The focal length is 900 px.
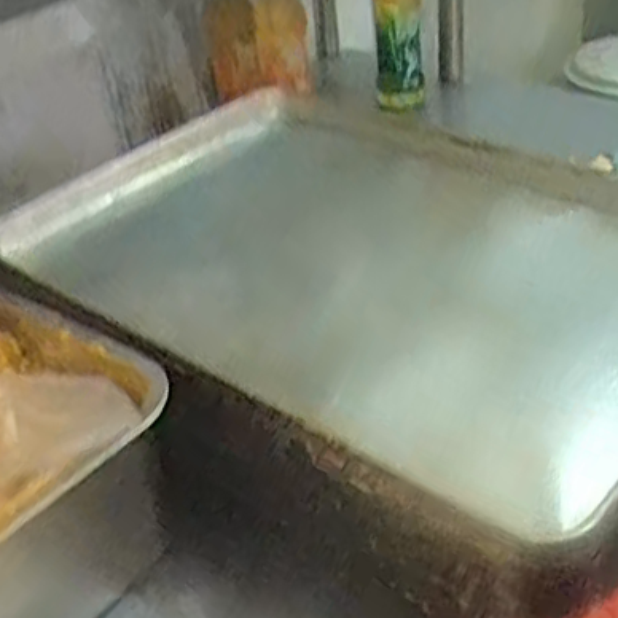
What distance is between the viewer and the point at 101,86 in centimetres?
121.9

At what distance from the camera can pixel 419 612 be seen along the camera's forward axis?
0.593 m

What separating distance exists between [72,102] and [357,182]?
1.628ft

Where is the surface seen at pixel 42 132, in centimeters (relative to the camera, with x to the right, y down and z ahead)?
(-35.8, -23.6, 124.7)

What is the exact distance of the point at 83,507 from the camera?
63.8 centimetres

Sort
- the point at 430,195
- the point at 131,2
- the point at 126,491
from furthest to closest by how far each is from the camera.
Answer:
1. the point at 131,2
2. the point at 430,195
3. the point at 126,491

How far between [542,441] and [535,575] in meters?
0.321

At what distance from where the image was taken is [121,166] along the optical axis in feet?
3.033

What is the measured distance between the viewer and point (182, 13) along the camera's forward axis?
1.165 metres

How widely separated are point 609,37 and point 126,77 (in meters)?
1.115

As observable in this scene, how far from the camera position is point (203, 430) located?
25.91 inches

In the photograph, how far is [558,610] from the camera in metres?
0.505

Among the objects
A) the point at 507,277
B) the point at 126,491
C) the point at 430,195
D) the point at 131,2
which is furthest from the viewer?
the point at 131,2

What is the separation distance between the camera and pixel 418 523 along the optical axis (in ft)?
1.777

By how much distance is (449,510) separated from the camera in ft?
1.694

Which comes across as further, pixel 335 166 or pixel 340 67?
pixel 340 67

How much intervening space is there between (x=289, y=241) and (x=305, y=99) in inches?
13.96

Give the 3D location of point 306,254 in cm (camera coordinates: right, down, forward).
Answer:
(-0.2, -5.2, 86.3)

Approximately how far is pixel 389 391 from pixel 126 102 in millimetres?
625

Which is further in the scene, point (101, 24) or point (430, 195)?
point (101, 24)

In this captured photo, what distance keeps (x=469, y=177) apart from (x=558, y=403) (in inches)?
9.36

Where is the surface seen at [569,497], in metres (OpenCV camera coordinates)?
(0.237, 0.171, 0.804)

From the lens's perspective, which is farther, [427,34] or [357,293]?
[427,34]
